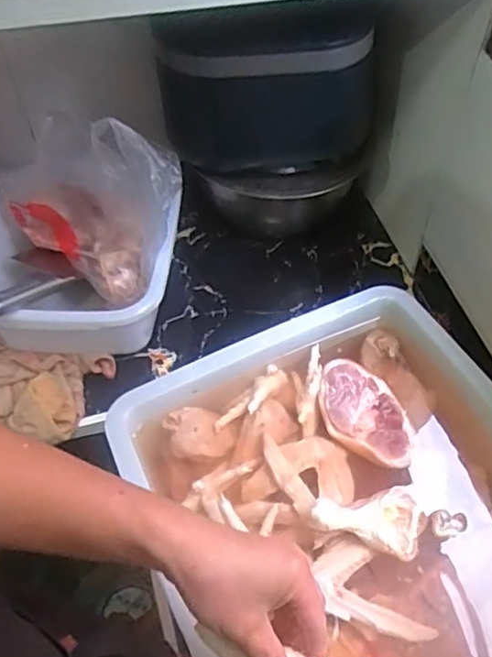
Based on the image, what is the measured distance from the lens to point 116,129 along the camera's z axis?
0.67 metres

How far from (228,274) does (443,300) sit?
1.049 feet

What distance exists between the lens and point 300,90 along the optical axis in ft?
2.28

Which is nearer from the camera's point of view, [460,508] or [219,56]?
[460,508]

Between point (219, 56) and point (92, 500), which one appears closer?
point (92, 500)

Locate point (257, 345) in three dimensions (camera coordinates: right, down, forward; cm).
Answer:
(1.6, 2.0, 67.5)

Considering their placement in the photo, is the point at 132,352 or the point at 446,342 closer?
the point at 446,342

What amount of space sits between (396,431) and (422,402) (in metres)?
0.07

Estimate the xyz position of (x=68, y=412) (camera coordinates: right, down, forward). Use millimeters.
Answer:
(-212, 104, 764)

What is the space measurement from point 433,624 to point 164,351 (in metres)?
0.48

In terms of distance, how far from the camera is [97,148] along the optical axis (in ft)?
2.35

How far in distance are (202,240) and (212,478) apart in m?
0.43

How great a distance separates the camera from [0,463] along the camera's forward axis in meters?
0.39

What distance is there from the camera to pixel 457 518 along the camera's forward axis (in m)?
0.57

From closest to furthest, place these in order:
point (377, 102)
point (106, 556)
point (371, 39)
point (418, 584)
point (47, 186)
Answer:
point (106, 556) → point (418, 584) → point (371, 39) → point (377, 102) → point (47, 186)

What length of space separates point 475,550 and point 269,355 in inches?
11.72

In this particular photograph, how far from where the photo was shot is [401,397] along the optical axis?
0.69m

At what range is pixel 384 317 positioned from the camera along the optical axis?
0.70 metres

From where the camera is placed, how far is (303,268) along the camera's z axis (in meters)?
0.91

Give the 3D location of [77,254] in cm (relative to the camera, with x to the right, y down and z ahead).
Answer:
(-21.1, -9.4, 81.1)

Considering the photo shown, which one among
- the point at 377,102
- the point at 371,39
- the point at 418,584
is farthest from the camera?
the point at 377,102

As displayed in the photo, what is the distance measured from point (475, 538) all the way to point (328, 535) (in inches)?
5.78

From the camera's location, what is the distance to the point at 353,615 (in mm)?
538
